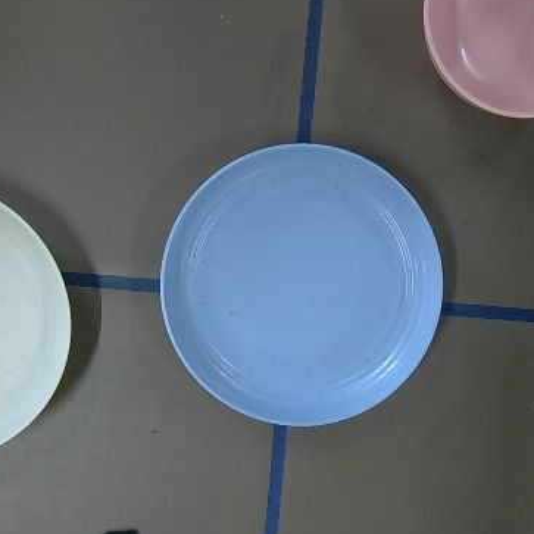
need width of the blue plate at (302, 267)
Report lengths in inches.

7.9 in

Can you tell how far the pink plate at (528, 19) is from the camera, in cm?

48.7 cm

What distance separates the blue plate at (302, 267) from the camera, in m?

0.504 m

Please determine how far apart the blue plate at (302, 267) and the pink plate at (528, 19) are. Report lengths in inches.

9.4 in

